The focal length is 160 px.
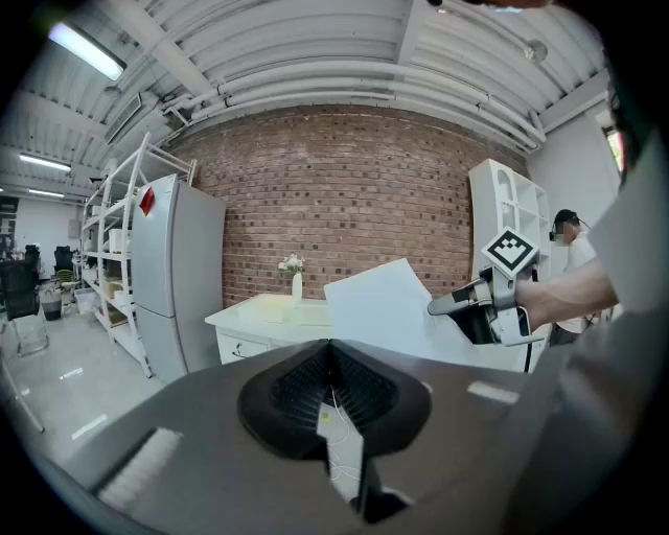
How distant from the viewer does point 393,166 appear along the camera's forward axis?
1.16 meters

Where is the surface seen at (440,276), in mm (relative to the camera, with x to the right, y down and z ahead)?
(924, 90, 1192)

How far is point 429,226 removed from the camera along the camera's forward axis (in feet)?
3.86

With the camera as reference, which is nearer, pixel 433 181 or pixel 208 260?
pixel 208 260

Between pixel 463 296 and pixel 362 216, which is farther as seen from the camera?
pixel 362 216

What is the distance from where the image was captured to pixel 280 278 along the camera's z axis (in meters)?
1.24

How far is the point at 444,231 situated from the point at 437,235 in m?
0.09

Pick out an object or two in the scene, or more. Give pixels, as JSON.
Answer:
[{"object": "grey fridge", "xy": [177, 274]}, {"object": "paper", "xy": [379, 306]}]

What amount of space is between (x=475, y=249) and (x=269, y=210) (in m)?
1.82

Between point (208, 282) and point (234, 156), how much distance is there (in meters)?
1.22

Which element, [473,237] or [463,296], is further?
[473,237]

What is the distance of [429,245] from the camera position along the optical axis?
1.18 metres

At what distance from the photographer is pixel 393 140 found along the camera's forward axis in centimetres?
115.2

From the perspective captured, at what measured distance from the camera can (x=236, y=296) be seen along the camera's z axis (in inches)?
49.94

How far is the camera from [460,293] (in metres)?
0.21

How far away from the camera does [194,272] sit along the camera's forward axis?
0.89 m

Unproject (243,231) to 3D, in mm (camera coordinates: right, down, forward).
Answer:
(-771, -298, 1238)

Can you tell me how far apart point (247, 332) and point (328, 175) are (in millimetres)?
1239
